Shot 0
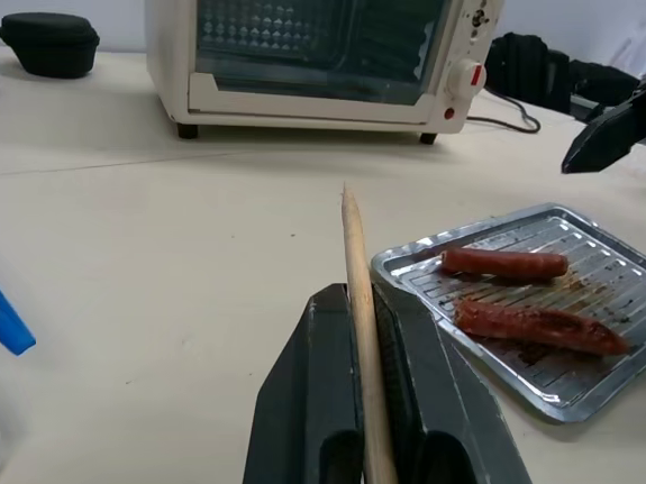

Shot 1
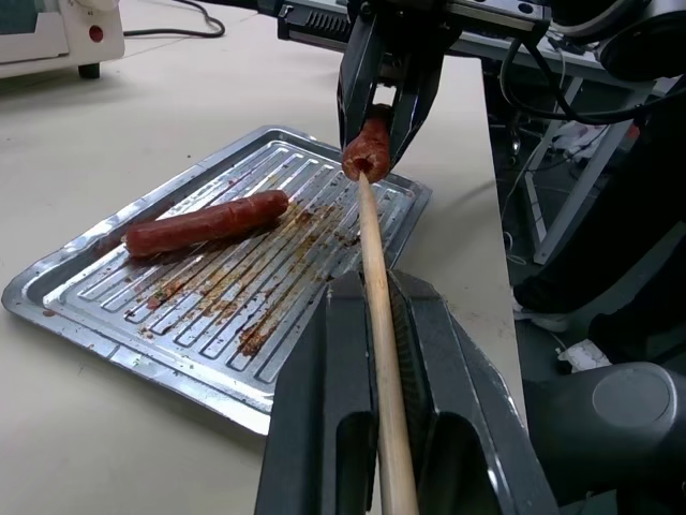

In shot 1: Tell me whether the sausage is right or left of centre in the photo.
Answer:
Left
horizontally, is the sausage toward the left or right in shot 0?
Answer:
Right
